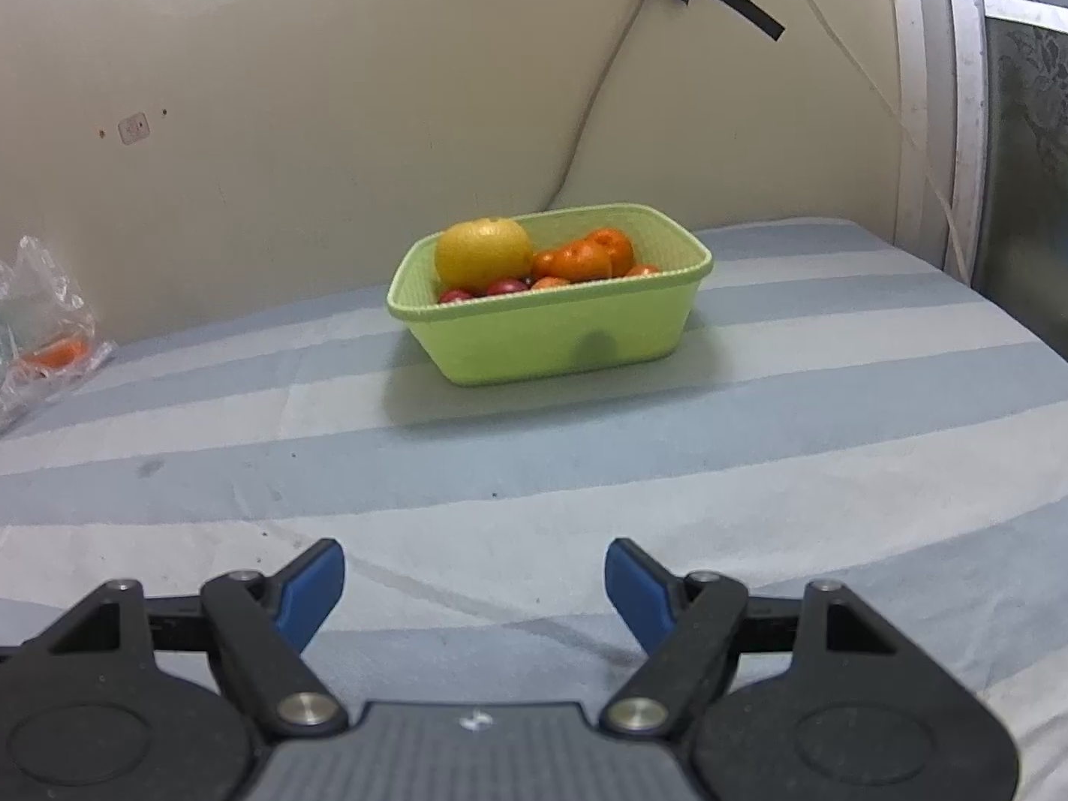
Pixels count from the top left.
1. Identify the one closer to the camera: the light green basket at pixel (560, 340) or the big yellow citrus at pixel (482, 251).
The light green basket is closer to the camera.
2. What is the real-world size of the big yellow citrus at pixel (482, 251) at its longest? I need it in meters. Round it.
That's around 0.07 m.
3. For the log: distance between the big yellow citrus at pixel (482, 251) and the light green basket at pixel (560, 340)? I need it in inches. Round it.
Somewhere around 4 in.
